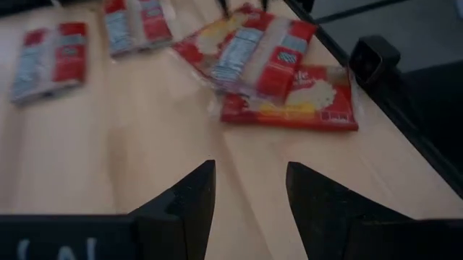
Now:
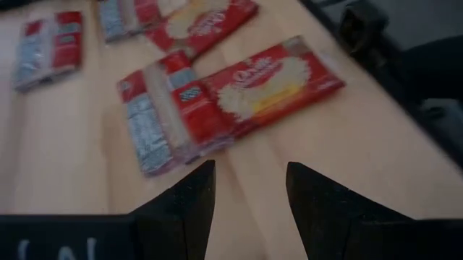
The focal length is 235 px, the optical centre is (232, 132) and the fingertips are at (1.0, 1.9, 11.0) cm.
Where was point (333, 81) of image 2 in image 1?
[348, 120]
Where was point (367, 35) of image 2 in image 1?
[380, 68]
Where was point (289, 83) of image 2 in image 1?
[307, 101]
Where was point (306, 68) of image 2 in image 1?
[330, 97]
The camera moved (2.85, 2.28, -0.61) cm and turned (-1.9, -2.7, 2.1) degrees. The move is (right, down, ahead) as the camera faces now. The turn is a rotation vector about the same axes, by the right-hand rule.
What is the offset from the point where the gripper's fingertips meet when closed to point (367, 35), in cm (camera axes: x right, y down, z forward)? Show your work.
Match in image 1: (380, 68)
Lens distortion: small
With the camera's turn undone = (380, 68) rotated by (1.9, 2.7, -2.1) degrees = (395, 52)
Shift in x = 395 - 367 = 28 px
Pixels from centre = 395 - 232 = 163 px
Depth = (focal length × move right - pixels from centre × move ahead) / shift = (235 × 2.85 - 163 × (-0.61)) / 28 = (669.75 - (-99.43)) / 28 = 769.18 / 28 = 27.5 cm
Right of the camera ≈ 15.9 cm
Down from the camera ≈ -11.5 cm
Offset = (right, down, depth) - fingertips = (15.9, -11.5, 27.5) - (1.0, 1.9, 11.0) = (14.9, -13.4, 16.5) cm
Between the fingers? no
